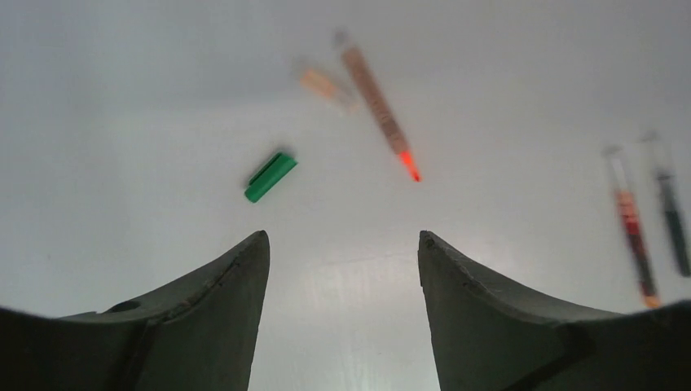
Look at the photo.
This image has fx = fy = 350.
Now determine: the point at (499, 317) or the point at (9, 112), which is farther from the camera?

point at (9, 112)

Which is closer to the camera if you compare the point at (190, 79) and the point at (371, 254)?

point at (190, 79)

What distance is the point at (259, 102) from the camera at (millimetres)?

235

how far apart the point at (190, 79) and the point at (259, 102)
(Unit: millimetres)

46

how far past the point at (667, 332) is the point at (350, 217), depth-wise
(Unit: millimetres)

222

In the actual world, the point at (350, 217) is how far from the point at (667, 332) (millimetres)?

224

